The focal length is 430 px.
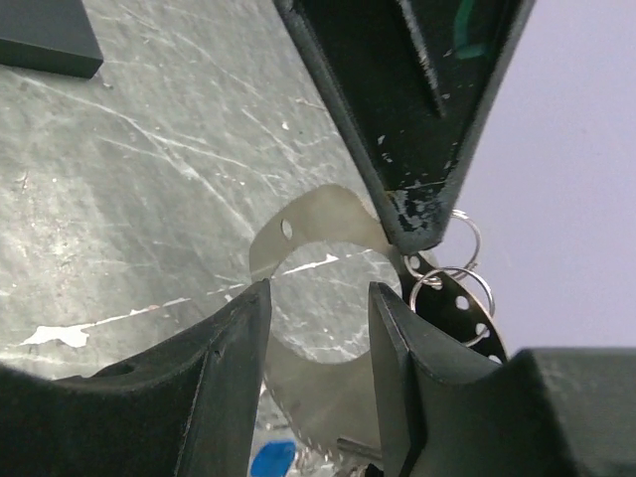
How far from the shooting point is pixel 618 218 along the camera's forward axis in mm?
568

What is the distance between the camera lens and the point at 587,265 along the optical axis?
59.6cm

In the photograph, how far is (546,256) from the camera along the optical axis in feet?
2.062

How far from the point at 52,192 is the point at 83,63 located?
0.111m

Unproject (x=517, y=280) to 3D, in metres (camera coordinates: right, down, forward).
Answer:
(0.310, 0.065, 0.656)

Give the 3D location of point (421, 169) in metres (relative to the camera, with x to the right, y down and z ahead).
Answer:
(0.026, -0.017, 0.105)

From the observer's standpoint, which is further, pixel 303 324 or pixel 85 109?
pixel 303 324

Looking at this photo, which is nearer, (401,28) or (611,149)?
(401,28)

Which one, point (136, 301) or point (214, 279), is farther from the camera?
point (214, 279)

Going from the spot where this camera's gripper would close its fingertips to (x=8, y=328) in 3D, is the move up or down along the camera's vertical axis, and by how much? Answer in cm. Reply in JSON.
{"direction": "down", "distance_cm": 3.3}

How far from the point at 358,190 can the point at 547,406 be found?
59.3 centimetres

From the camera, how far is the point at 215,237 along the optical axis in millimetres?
389

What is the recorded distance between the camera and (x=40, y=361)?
0.255 m

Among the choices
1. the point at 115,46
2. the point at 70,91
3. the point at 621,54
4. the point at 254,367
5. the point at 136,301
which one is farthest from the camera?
the point at 621,54

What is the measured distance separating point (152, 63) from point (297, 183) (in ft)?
0.641

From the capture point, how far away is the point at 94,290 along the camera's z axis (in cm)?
29.3

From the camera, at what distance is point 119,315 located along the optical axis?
0.981ft

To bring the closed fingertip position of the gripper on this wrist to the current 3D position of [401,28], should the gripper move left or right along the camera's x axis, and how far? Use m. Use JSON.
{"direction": "right", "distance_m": 0.017}

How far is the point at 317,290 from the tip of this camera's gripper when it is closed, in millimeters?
318

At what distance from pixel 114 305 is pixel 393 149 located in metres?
0.260

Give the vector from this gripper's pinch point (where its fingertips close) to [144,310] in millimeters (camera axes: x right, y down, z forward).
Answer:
(-125, 34, 165)

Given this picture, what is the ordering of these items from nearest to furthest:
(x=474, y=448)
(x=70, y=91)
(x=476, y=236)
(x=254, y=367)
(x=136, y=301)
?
1. (x=474, y=448)
2. (x=254, y=367)
3. (x=136, y=301)
4. (x=70, y=91)
5. (x=476, y=236)

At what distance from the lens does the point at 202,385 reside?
74 mm

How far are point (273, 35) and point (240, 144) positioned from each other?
0.242 metres

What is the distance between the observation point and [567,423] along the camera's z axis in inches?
1.17

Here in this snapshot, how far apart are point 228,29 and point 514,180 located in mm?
457

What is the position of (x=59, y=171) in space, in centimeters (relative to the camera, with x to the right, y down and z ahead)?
(-18.1, -4.7, 30.7)
